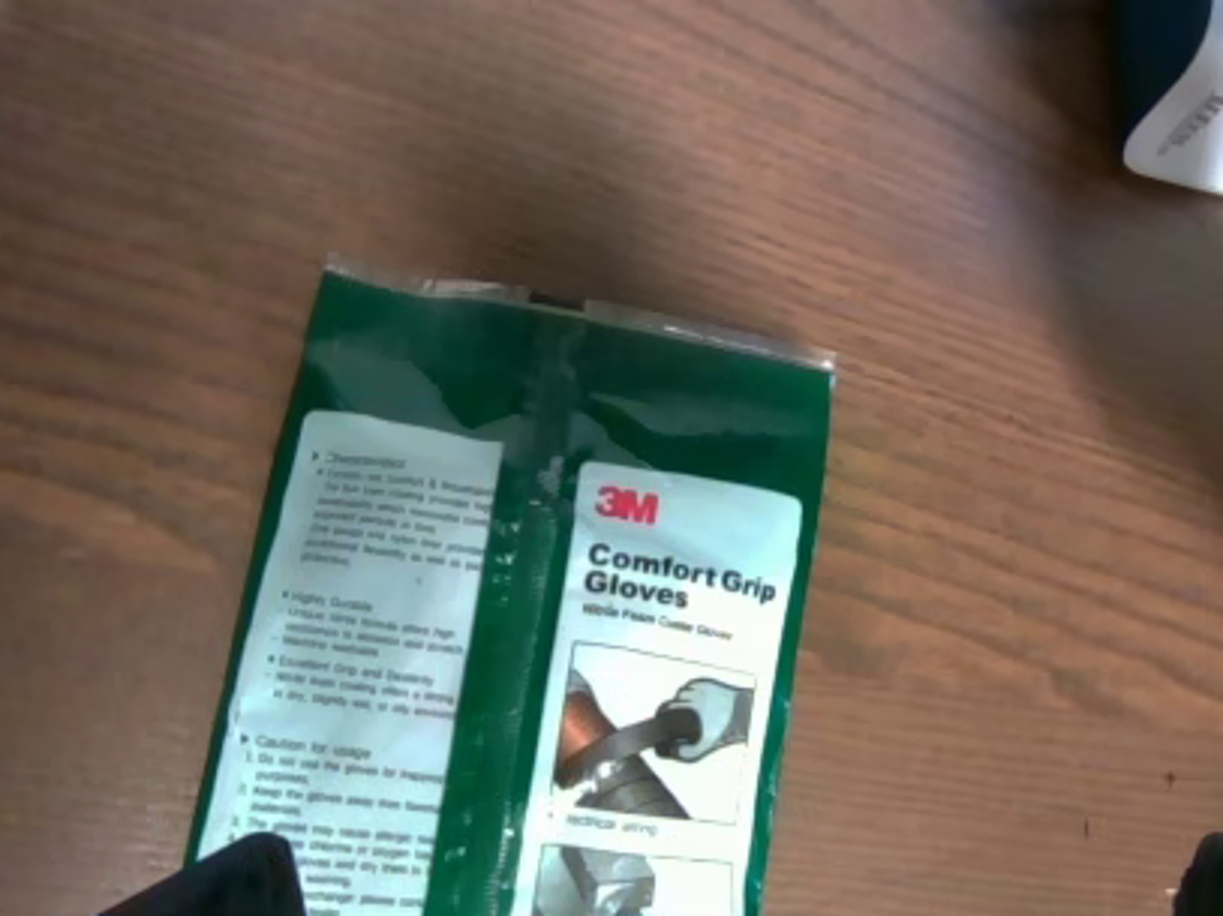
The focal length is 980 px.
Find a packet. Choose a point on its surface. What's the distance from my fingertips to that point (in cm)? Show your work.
Where the fingertips would meet: pixel (722, 888), depth ≈ 9.5 cm
Packet: pixel (506, 710), depth ≈ 23.1 cm
Ahead = object depth - fingertip depth = 23.1 - 9.5 = 13.6 cm
Right of the fingertips ≈ -5.2 cm
Down from the fingertips ≈ 0.6 cm
Straight-line distance = sqrt(ahead^2 + right^2 + down^2) = sqrt(13.6^2 + (-5.2)^2 + 0.6^2) = 14.6 cm
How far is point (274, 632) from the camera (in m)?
0.224
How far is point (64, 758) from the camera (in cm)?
21.4
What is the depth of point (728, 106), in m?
0.312
